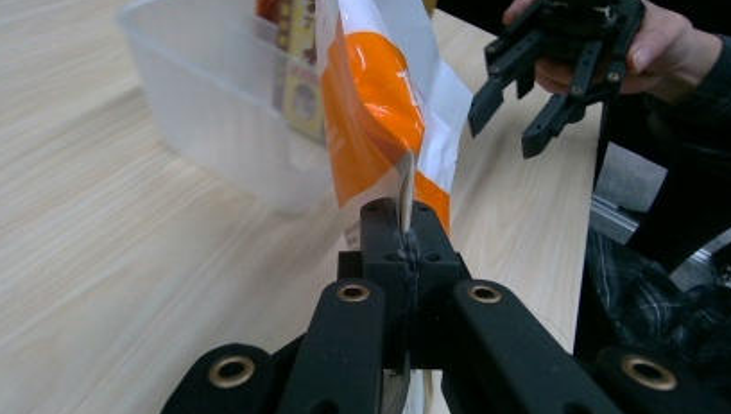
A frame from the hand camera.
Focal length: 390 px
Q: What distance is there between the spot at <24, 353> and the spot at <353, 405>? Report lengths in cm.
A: 21.4cm.
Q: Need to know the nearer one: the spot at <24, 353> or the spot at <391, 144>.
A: The spot at <391, 144>.
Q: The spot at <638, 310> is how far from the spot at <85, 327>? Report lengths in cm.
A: 40.2cm.
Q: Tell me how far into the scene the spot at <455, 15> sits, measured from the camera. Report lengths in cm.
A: 64.2cm.
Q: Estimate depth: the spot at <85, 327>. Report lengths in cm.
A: 19.5cm.
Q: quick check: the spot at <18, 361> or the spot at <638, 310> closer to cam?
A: The spot at <18, 361>.
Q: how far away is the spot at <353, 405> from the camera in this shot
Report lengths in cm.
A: 4.8cm.
